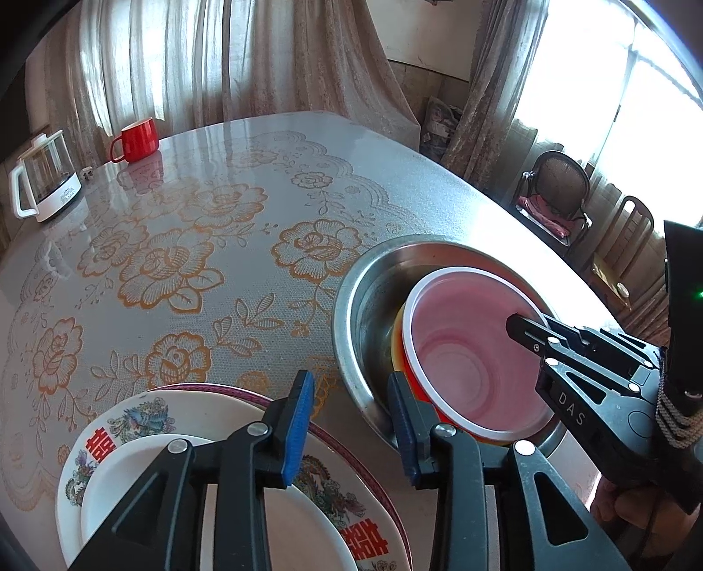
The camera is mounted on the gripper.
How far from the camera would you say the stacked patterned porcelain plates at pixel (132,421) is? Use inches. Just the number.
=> 4.0
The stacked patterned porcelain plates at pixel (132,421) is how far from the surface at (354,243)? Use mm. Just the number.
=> 242
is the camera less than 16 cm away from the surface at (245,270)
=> Nope.
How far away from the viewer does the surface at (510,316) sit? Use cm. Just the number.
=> 16.4
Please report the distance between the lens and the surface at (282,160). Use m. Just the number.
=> 0.384
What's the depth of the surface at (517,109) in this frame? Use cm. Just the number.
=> 138.3
